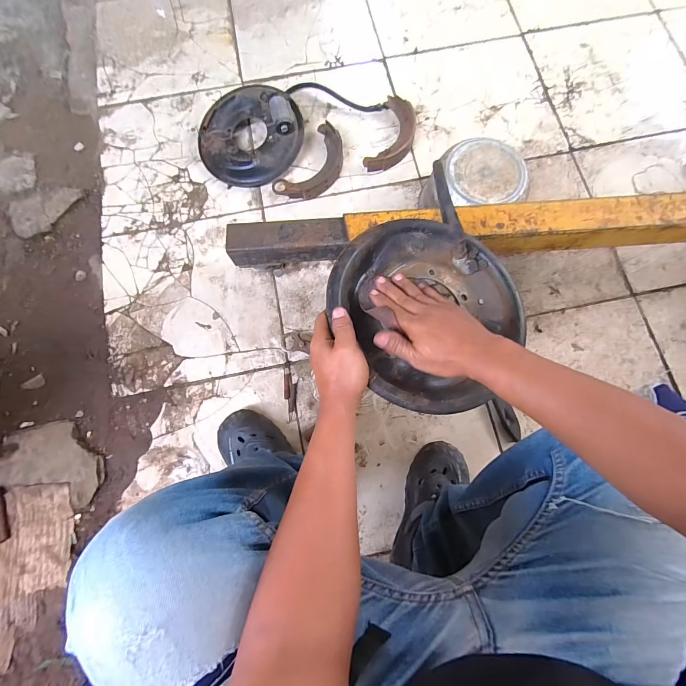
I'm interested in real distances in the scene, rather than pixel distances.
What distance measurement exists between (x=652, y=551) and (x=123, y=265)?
1.03 m

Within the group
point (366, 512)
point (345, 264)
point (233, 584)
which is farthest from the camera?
point (366, 512)

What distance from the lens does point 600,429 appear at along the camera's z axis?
0.28 m

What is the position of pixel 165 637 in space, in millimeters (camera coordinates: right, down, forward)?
(-121, 201, 230)

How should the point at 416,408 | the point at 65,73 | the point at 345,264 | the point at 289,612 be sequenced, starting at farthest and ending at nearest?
the point at 65,73
the point at 345,264
the point at 416,408
the point at 289,612

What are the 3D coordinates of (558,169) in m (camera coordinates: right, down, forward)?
(0.545, -0.439, 0.854)

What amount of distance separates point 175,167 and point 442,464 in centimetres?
94.9

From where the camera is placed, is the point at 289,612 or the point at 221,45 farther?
the point at 221,45

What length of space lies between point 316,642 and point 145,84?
4.110 feet

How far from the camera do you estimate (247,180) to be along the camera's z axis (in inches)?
33.28

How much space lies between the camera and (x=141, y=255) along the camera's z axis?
817 millimetres

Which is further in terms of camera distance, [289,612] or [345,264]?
[345,264]

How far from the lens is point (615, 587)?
31.7 cm

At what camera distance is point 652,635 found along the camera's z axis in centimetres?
31.2

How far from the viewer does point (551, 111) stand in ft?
2.89

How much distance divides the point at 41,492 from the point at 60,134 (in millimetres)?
881

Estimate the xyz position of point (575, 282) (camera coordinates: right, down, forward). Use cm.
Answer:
(54.3, -14.1, 78.7)

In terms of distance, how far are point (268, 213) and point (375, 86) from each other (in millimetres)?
468

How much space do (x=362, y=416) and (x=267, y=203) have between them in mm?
568

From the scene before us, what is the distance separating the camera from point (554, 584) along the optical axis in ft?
1.07

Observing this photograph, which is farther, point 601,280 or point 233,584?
point 601,280

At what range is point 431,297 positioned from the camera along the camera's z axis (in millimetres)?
429

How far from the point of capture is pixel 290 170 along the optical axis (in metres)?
0.85
